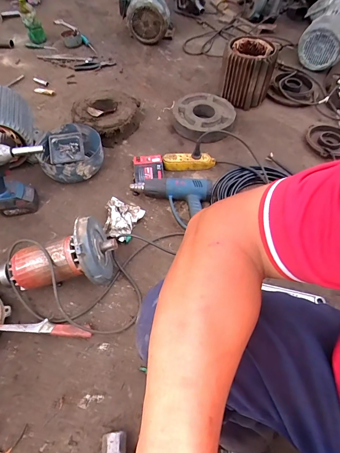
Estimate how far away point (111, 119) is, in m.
1.163
